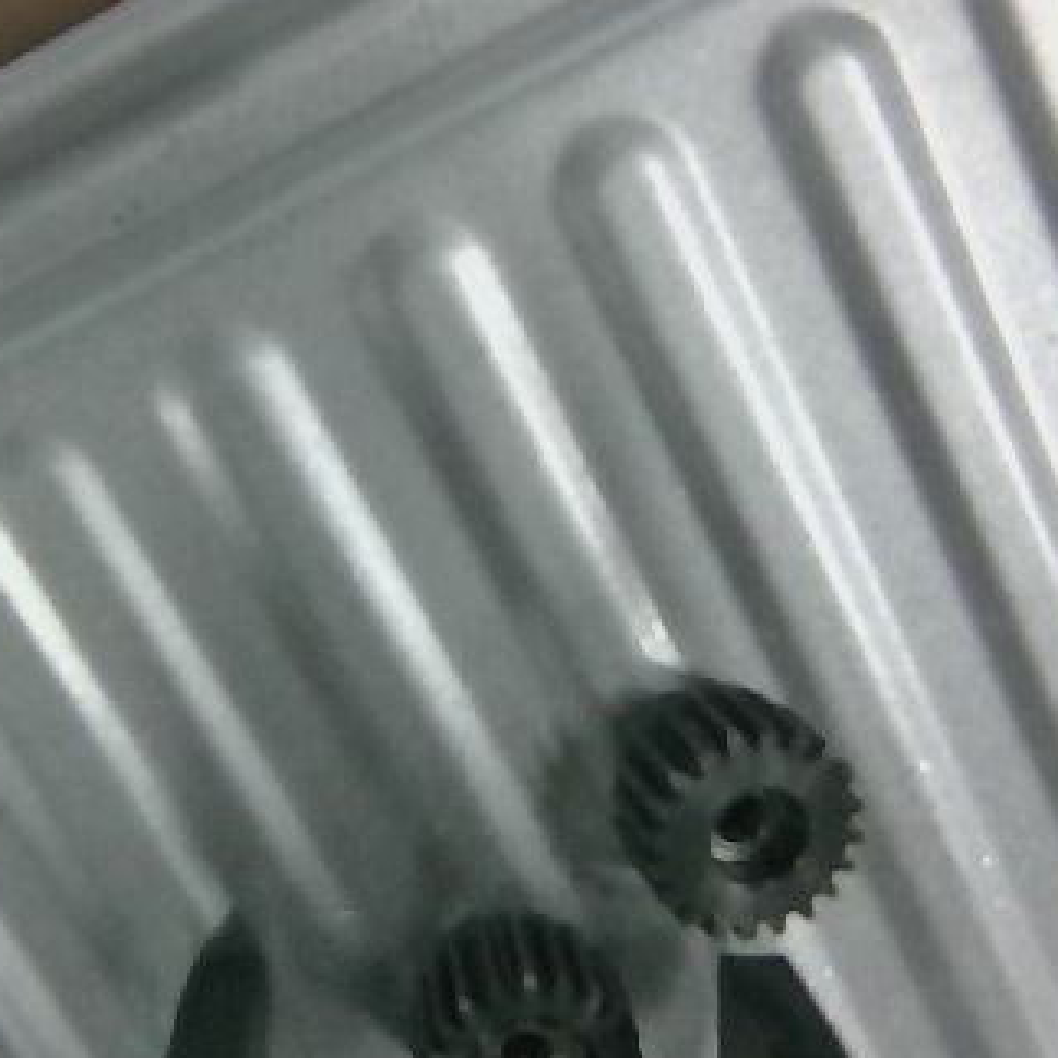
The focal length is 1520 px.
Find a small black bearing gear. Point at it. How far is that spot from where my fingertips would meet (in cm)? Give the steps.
Where the fingertips would meet: at (488, 1043), depth ~ 16.0 cm
Small black bearing gear: at (525, 1043), depth ~ 15.1 cm
Ahead = object depth - fingertip depth = 15.1 - 16.0 = -0.9 cm
Right of the fingertips ~ 0.3 cm
Down from the fingertips ~ -0.3 cm
Distance = sqrt(ahead**2 + right**2 + down**2) = sqrt((-0.9)**2 + 0.3**2 + (-0.3)**2) = 1.0 cm
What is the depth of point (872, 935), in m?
0.159
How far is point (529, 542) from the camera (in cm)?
14.5
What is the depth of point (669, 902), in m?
0.142
